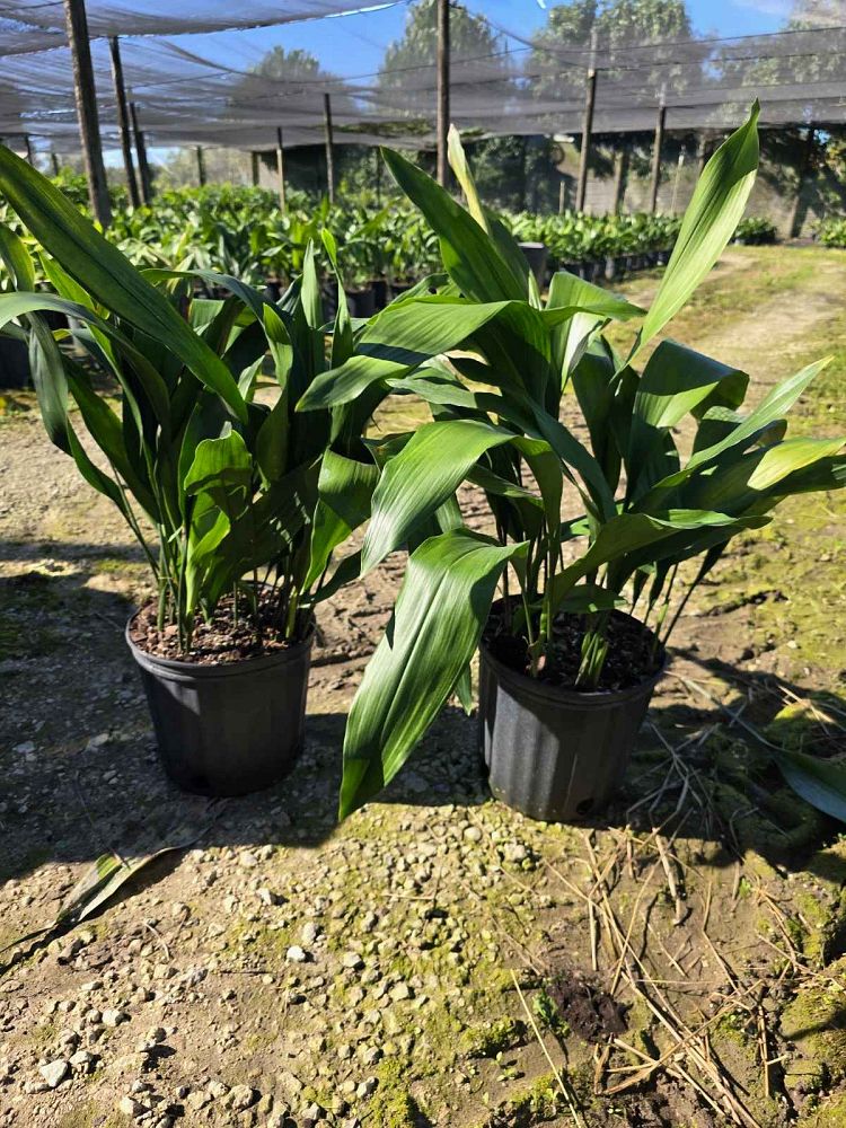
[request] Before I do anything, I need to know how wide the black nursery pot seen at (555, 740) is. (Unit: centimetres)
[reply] Something like 24cm.
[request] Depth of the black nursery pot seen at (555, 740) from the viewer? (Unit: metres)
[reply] Maybe 1.69m.
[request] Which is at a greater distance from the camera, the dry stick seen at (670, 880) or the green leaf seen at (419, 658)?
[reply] The dry stick, by depth.
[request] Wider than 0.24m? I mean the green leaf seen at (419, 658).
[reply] Nope
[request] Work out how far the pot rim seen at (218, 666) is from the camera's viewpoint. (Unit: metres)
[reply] Roughly 1.64m.
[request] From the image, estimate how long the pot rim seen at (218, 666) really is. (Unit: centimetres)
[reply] I'd put the pot rim seen at (218, 666) at 26cm.
